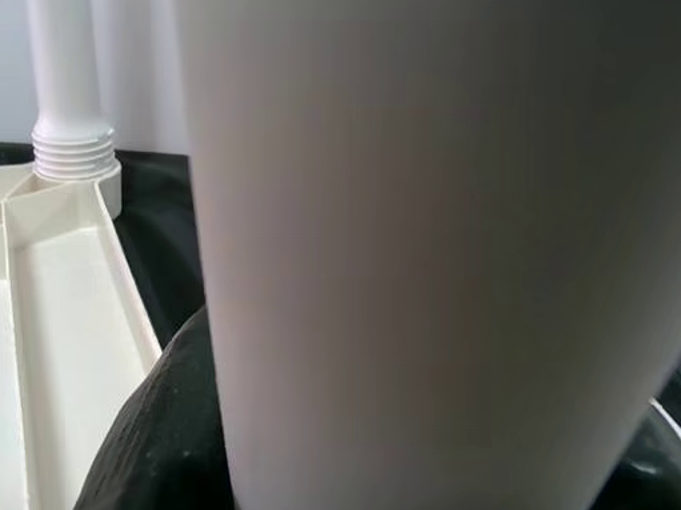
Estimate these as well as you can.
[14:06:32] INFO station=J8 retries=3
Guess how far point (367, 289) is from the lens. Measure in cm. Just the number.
4.9
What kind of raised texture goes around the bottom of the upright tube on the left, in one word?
Ridges
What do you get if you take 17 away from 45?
28
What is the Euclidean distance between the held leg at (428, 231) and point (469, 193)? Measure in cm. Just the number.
0.5
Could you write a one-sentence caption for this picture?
A big, smooth, pale tapered object fills the view, with a white plastic frame and tube on the left.
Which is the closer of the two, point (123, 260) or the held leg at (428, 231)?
held leg at (428, 231)
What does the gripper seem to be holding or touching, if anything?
It seems to be holding a large, smooth, pale object that narrows toward the bottom.
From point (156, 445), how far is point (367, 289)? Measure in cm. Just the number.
2.9
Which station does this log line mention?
J8
